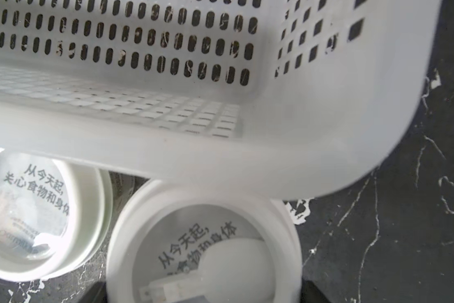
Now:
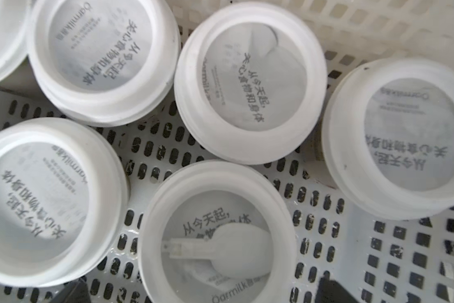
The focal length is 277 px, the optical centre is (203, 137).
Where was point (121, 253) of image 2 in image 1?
out of view
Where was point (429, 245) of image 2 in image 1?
out of view
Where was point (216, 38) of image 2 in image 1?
out of view
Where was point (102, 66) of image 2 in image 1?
out of view
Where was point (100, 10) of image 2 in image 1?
out of view
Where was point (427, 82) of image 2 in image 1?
out of view
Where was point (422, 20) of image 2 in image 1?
out of view
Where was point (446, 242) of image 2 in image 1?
out of view
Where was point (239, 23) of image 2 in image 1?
out of view
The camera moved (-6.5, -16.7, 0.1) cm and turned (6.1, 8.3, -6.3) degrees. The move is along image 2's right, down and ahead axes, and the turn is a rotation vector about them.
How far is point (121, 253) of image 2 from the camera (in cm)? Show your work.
Same point in image 1: out of view, so can't triangulate
Estimated depth ≈ 19.1 cm
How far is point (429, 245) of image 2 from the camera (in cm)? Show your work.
Same point in image 1: out of view, so can't triangulate
Estimated depth ≈ 14.5 cm
